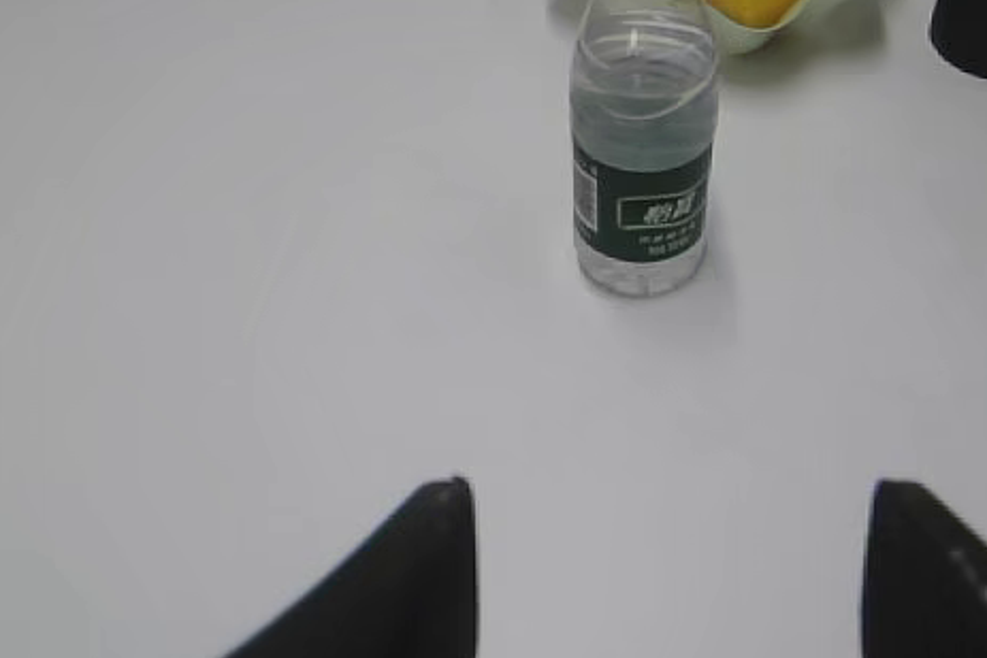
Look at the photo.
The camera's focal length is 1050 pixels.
The bottle sits 0.283 metres from the gripper's fingertips.
